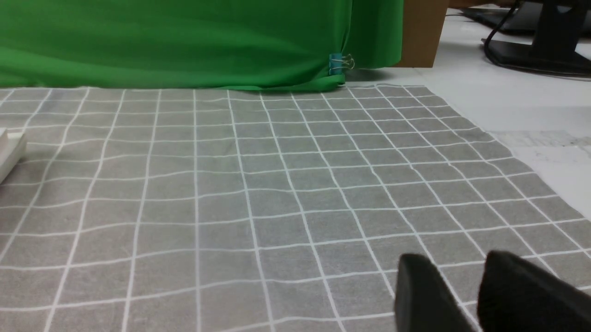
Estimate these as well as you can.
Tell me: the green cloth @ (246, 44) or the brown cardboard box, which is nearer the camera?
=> the green cloth
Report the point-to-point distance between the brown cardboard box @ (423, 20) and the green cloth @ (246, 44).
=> 30.2cm
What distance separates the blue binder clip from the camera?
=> 61.2cm
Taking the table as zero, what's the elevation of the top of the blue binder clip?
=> 4.3cm
